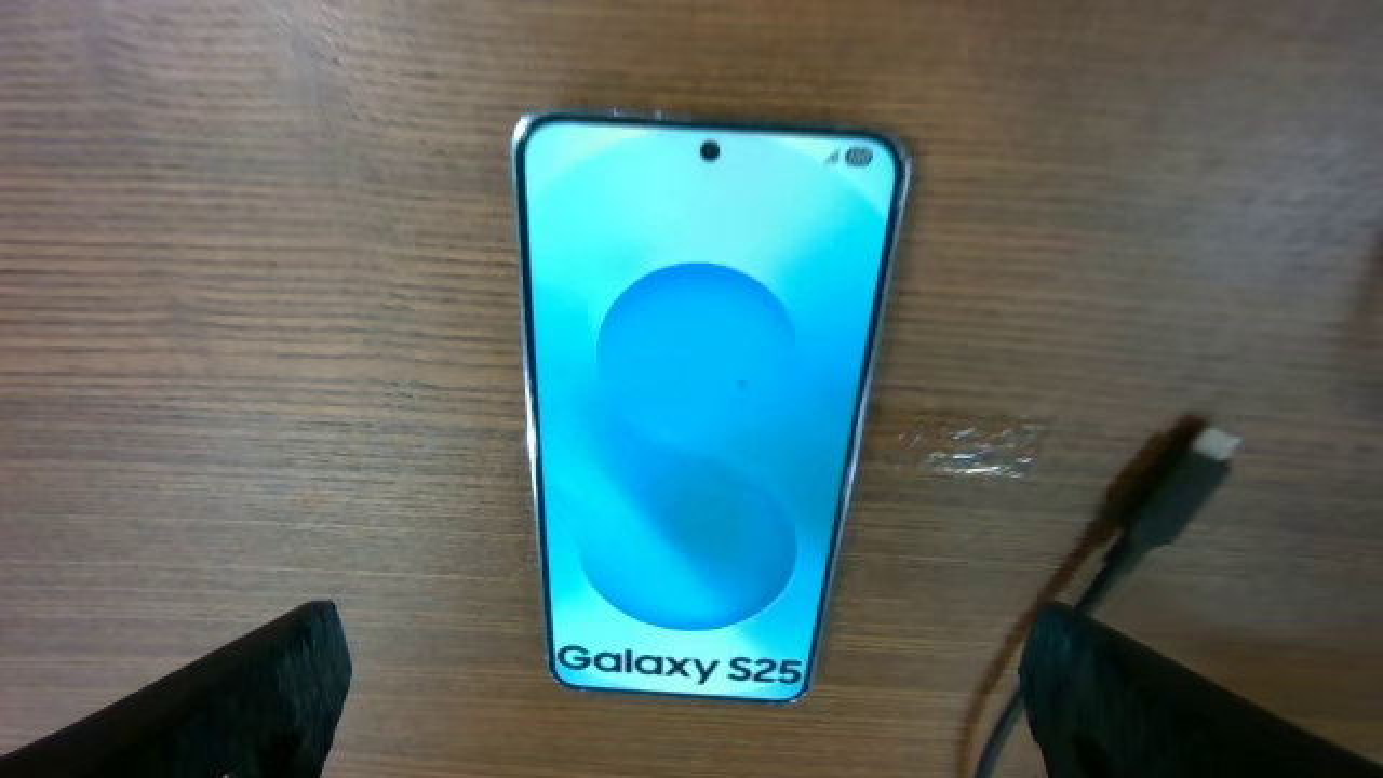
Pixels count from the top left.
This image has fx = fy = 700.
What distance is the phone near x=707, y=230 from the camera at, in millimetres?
131 millimetres

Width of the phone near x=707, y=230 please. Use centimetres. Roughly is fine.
7 centimetres

